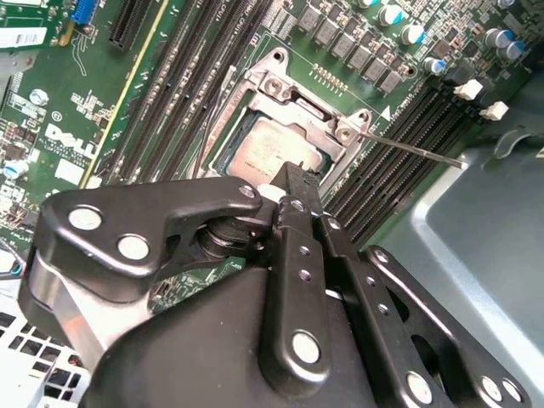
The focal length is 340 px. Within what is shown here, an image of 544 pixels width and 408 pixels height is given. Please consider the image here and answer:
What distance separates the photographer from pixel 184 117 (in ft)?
0.583

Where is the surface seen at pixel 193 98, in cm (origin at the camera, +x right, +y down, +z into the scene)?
(-4.0, -5.4, 17.3)

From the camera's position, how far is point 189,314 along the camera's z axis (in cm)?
6.6

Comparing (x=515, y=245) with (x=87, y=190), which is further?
(x=515, y=245)

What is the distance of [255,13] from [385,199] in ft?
0.417

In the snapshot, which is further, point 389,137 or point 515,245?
point 389,137

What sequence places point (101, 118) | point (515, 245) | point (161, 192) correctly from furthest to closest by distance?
point (101, 118), point (515, 245), point (161, 192)

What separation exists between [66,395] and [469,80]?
309mm

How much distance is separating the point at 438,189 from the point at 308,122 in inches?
3.69

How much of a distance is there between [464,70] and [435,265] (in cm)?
9.8

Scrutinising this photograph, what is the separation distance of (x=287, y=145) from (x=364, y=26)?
2.71 inches

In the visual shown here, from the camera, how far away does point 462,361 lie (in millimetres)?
85

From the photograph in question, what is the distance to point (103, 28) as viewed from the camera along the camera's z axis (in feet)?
0.519

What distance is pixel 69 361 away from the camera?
245 millimetres

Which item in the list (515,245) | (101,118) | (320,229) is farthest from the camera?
(101,118)

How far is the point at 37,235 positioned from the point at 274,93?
0.422 feet

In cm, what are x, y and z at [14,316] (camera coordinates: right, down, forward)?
(-18.9, 8.5, 24.6)

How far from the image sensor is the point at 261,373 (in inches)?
2.41

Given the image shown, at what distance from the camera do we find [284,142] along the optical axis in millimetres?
181

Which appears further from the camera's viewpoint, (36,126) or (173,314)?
(36,126)

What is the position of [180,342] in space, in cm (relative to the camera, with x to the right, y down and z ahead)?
(-1.6, 2.5, 5.9)

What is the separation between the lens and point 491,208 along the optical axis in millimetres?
169

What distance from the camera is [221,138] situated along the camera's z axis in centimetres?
18.4
